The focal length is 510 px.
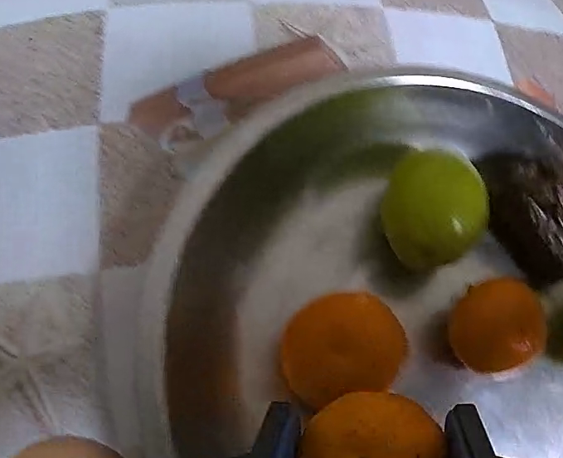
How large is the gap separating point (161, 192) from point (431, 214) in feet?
0.325

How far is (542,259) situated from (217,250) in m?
0.131

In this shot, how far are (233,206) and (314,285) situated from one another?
0.140 ft

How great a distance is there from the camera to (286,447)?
9.5 cm

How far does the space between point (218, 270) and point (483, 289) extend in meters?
0.090

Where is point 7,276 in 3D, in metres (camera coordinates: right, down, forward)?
(-0.101, 0.015, 0.167)

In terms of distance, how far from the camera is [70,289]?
169mm

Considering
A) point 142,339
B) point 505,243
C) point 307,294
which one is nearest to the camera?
point 142,339

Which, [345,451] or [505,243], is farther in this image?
[505,243]

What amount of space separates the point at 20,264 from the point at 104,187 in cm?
4.3

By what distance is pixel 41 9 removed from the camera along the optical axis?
0.692ft

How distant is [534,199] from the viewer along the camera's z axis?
18.5 cm

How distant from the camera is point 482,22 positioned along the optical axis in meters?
0.250

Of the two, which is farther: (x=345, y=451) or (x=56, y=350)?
(x=56, y=350)

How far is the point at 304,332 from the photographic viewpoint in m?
0.149

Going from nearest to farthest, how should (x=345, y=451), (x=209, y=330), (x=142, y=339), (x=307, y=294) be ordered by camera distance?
(x=345, y=451) < (x=142, y=339) < (x=209, y=330) < (x=307, y=294)

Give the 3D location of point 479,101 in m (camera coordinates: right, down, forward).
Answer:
(0.081, -0.055, 0.198)

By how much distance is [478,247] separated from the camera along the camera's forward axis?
7.93 inches

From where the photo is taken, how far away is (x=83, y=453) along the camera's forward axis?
0.483ft

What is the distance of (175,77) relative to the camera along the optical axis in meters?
0.207

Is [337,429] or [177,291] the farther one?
[177,291]

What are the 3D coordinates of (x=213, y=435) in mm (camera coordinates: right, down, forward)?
(-22, 61, 145)

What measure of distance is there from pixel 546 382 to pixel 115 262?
0.176 metres
